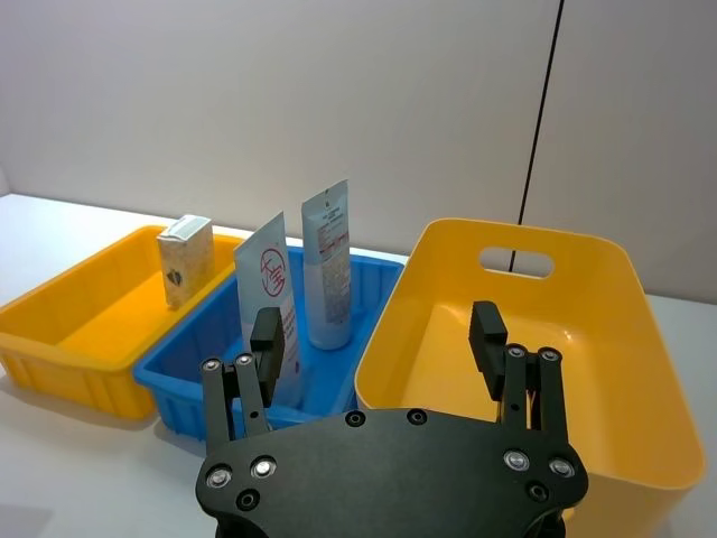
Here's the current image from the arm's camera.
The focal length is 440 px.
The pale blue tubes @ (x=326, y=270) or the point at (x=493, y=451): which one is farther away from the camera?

The pale blue tubes @ (x=326, y=270).

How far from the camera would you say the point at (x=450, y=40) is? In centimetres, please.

Around 46.5 centimetres.

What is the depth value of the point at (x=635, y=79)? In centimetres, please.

Around 42.0 centimetres.

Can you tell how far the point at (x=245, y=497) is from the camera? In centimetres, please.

Around 10.2 centimetres.

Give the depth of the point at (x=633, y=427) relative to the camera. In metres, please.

Around 0.281 metres.

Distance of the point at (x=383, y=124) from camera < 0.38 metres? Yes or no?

No.

